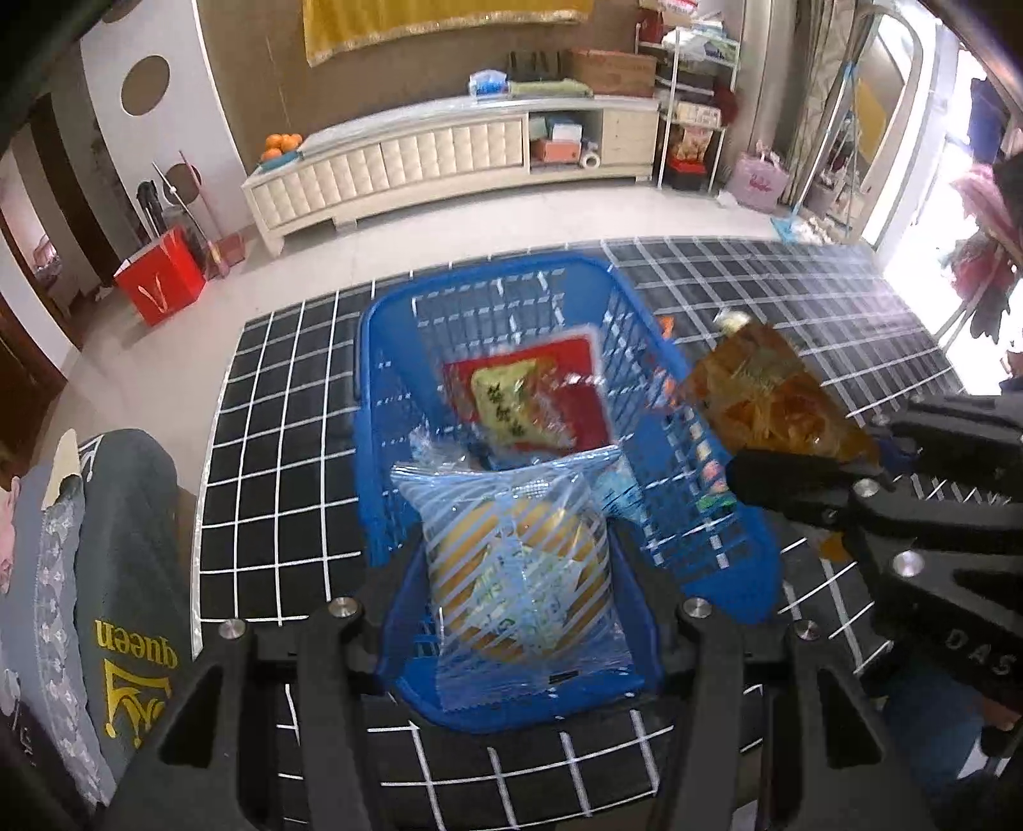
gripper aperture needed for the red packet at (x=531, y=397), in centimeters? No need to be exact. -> ~6 centimeters
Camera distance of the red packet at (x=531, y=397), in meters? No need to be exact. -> ~0.23 meters
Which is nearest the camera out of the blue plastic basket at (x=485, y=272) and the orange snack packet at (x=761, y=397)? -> the orange snack packet
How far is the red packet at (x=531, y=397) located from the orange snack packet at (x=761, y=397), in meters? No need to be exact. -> ~0.15 meters
